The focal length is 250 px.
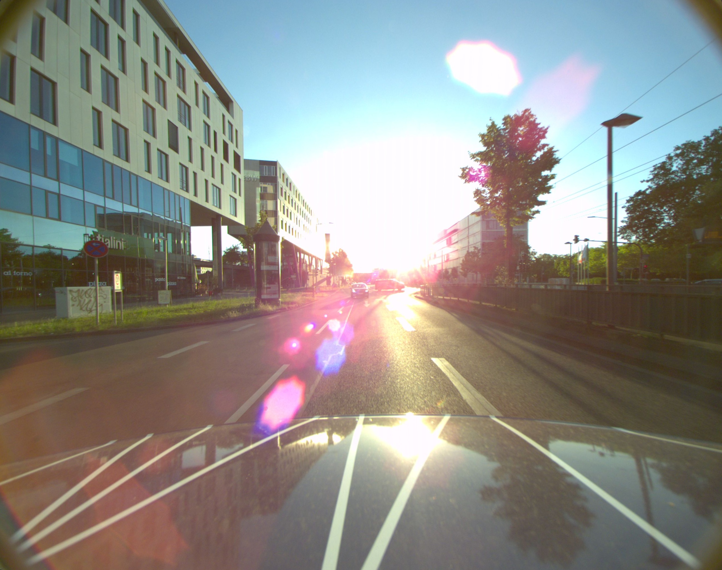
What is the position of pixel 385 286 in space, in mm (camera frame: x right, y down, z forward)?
(3762, -197, 41315)

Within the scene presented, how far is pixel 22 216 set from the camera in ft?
46.0

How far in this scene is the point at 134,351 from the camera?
6.67 meters

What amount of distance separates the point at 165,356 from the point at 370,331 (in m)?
5.71

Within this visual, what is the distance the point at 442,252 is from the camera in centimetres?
6341

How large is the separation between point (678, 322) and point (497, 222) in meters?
7.65

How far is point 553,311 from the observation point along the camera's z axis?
22.9ft

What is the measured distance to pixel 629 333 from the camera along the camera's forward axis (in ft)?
16.3

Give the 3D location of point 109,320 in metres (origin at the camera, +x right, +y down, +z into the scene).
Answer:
(-9.53, 1.22, 9.55)

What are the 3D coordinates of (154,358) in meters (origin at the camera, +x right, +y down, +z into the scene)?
(-4.92, 1.67, 6.00)

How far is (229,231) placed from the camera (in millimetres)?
53225

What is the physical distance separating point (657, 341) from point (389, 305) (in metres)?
13.0

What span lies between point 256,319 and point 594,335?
39.3 ft

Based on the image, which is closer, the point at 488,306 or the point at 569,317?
the point at 569,317

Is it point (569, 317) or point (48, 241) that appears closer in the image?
point (569, 317)

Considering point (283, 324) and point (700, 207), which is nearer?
point (283, 324)

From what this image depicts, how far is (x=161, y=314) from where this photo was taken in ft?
39.6

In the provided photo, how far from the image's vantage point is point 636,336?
4866mm

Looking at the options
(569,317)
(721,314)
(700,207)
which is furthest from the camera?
(700,207)

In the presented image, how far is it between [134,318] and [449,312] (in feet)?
45.8

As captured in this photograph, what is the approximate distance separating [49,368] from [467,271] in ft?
272

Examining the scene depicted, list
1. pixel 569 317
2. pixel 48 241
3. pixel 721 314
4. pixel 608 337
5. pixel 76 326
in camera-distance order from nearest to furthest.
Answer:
1. pixel 721 314
2. pixel 608 337
3. pixel 569 317
4. pixel 76 326
5. pixel 48 241

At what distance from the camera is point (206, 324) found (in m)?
10.2
